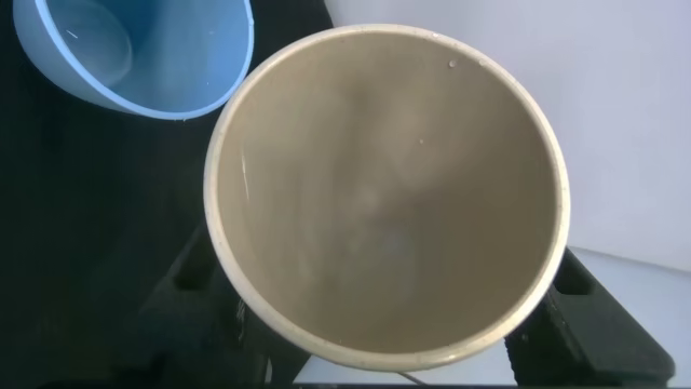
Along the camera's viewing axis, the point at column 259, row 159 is ten centimetres out.
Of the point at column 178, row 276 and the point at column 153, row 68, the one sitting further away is the point at column 153, row 68.
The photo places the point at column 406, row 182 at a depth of thirteen centimetres.
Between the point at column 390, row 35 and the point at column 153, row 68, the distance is seventeen centimetres.
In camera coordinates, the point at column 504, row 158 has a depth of nine centimetres.
